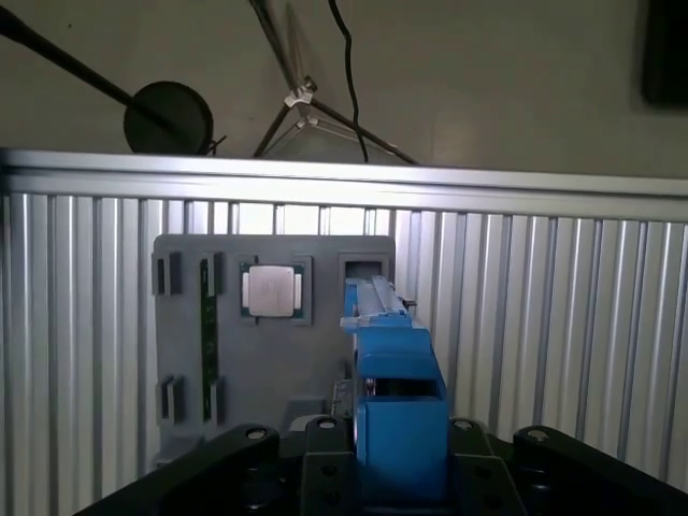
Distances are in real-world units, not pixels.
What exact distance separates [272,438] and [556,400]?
1.172 feet

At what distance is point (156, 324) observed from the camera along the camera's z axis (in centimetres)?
36.5

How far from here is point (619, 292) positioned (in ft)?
1.215

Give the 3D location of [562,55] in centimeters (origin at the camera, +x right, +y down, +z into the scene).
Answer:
(60.7, -57.5, 116.8)

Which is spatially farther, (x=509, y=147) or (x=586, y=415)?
(x=509, y=147)

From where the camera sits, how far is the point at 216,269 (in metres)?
0.348

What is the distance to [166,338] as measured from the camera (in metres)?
0.365

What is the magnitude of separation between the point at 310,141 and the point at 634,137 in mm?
918

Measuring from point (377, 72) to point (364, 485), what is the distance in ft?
3.988

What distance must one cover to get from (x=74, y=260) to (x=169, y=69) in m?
0.988

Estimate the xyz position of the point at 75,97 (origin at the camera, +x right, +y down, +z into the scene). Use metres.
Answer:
(-0.762, -0.460, 1.174)

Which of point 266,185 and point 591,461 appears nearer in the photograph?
point 591,461

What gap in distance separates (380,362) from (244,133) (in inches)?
46.11

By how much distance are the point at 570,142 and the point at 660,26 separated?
0.368 m

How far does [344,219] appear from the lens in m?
0.365

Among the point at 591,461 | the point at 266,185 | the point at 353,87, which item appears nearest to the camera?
the point at 591,461

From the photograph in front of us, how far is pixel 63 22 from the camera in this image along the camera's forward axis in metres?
1.151

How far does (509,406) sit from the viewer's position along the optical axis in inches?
14.83

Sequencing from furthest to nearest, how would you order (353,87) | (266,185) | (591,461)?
(353,87) > (266,185) > (591,461)

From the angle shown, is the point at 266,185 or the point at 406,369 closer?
the point at 406,369

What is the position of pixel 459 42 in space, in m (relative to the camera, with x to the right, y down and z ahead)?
(0.315, -0.605, 1.160)

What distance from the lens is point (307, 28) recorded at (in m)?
1.148

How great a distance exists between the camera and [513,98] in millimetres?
1173
